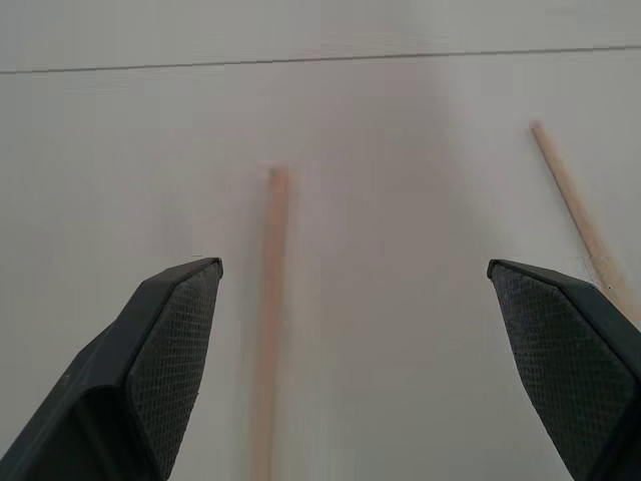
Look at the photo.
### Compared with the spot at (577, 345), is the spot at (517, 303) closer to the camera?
no

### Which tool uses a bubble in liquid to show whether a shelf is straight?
A spirit level

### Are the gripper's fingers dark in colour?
Yes, both of the gripper's fingers are black or very dark.

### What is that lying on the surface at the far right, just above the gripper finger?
It is a thin, light tan rod that looks like a stick or dowel.

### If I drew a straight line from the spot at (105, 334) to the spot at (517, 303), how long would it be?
0.085 m

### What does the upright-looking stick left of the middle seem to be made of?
Wood, by the look of it

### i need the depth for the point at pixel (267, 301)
0.152 m

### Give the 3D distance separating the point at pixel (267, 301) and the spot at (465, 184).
0.094 m

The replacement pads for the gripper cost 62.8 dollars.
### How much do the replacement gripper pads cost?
The replacement gripper pads cost 62.8 dollars.

